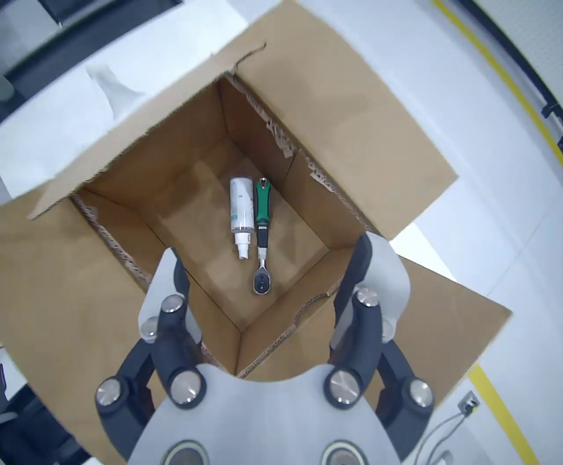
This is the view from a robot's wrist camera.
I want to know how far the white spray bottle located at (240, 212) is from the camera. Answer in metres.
0.341 metres
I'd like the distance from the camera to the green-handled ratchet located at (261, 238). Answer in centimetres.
36.2 centimetres
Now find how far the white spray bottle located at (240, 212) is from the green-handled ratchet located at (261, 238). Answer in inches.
2.2 inches
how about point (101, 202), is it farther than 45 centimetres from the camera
no
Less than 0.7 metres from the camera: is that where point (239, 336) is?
yes
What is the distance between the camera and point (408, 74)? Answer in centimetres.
120.1 centimetres
